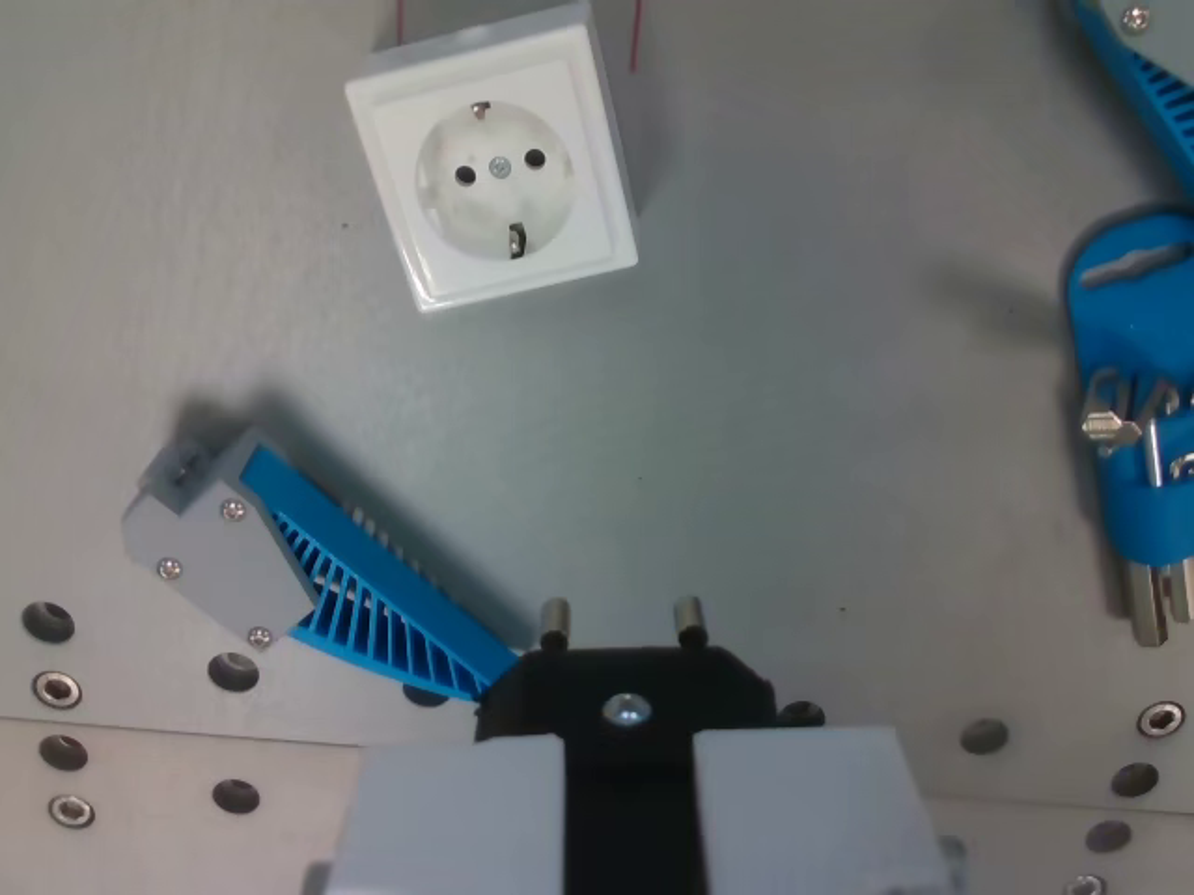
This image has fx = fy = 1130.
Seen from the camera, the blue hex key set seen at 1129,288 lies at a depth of 35cm.
